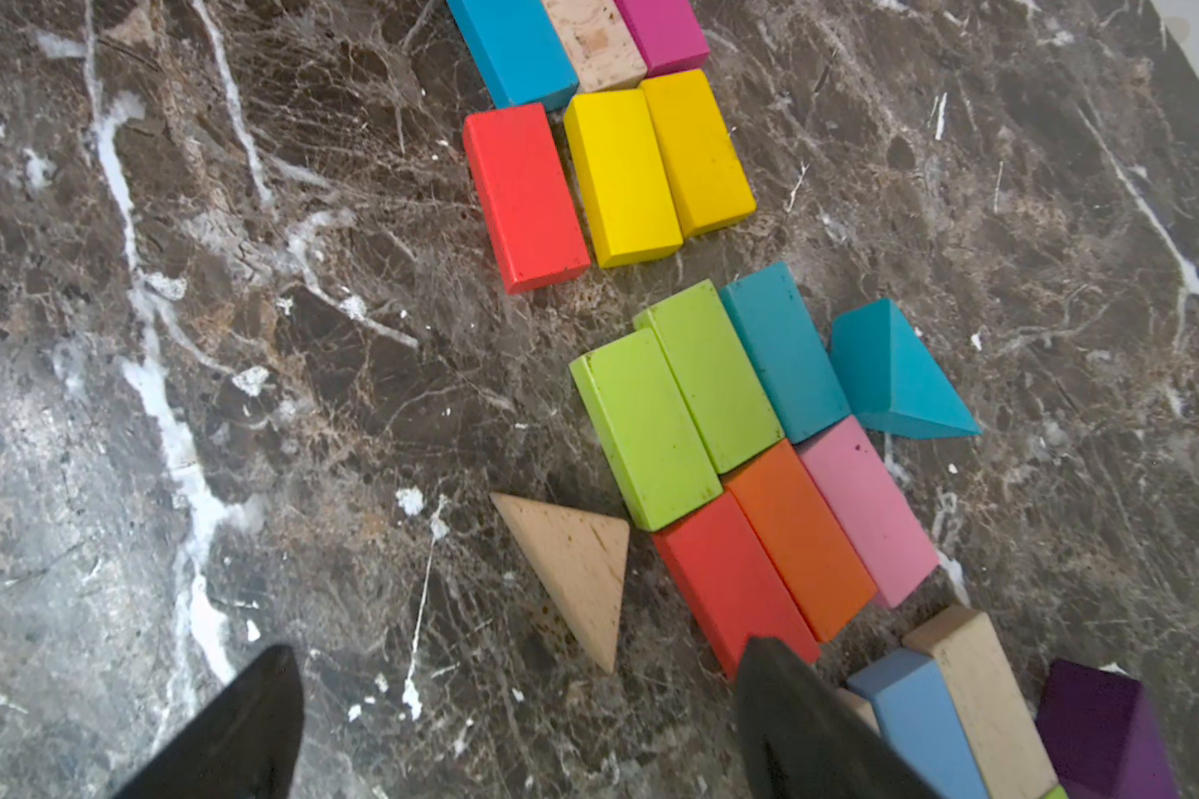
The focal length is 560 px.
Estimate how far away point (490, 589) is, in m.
0.185
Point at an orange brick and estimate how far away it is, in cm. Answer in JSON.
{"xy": [820, 569], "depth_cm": 19.5}
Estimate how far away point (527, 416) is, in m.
0.199
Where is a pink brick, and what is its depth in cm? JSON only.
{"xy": [848, 472], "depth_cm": 20.5}
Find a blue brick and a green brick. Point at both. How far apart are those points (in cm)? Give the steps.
Blue brick: pixel (528, 72), depth ≈ 20.8 cm
Green brick: pixel (633, 400), depth ≈ 19.2 cm
Offset across the image ≈ 11.9 cm
Depth offset = 20.8 - 19.2 = 1.6 cm
Distance = √(offset across the image² + depth offset²) = √(11.9² + 1.6²) = 12.0 cm
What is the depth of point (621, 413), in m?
0.191
